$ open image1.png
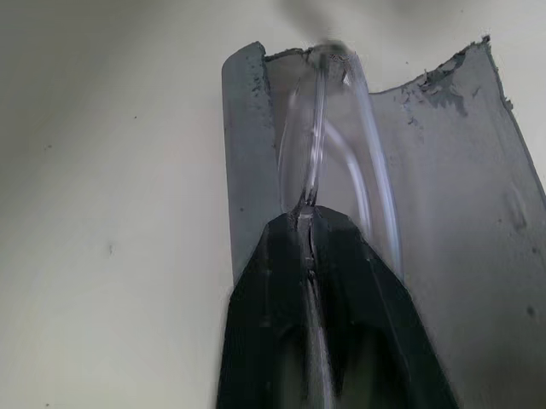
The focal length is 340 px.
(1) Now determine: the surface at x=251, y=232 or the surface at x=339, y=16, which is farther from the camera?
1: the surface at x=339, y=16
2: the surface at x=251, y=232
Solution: 1
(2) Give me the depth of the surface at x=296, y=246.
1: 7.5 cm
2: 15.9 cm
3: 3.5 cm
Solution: 1
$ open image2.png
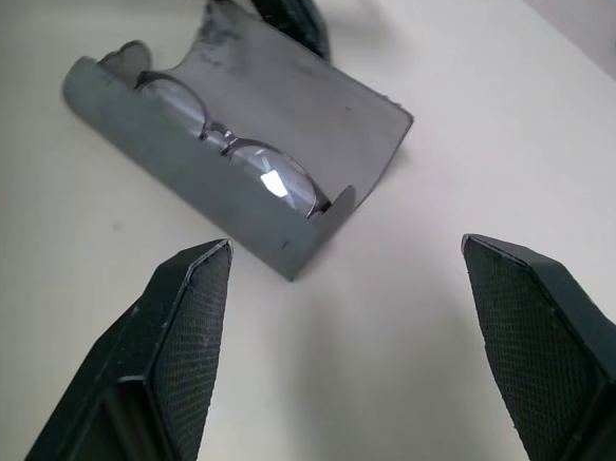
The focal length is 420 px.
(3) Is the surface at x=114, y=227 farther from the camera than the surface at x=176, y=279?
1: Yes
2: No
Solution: 1
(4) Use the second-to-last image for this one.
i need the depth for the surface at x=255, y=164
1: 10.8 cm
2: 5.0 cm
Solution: 1
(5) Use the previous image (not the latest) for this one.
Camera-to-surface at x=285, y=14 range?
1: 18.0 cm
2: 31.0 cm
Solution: 1
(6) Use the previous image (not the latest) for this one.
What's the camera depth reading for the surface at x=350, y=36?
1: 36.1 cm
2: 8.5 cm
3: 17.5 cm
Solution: 3
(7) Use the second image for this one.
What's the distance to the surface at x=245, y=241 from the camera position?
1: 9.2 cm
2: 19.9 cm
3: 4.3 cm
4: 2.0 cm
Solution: 2
